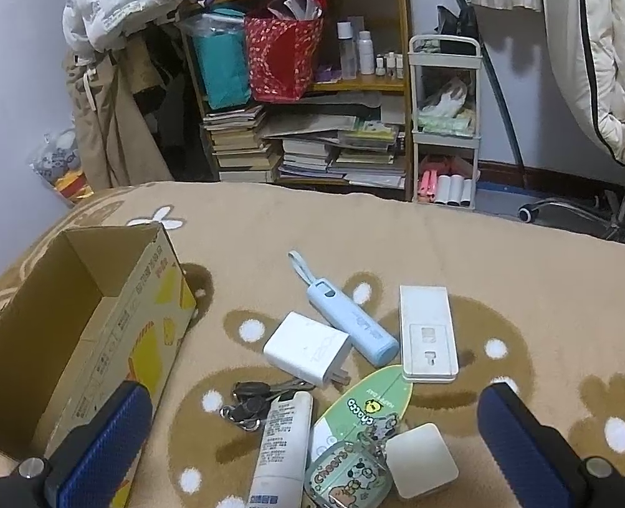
### How far is the point at (496, 62) from me, looking through this camera?
(a) 73.7 cm
(b) 152.3 cm
(c) 105.9 cm
c

### Does the camera see the point at (357, 354) from a shorter distance than the point at (80, 57)?
(a) Yes
(b) No
a

### need distance the point at (80, 57) to the point at (169, 51)
(a) 19.8 cm
(b) 34.9 cm
b

### does the point at (359, 502) sit closer to the lens than the point at (169, 51) does
(a) Yes
(b) No
a

### Depth estimate for the point at (352, 63), please.
(a) 49.5 cm
(b) 22.8 cm
(c) 107.1 cm
c

### Judge whether the point at (523, 179) lies more than 60 cm away from the camera.
(a) No
(b) Yes
b

### Distance from the point at (359, 502) to the point at (352, 63)?
(a) 176.4 cm
(b) 114.0 cm
b

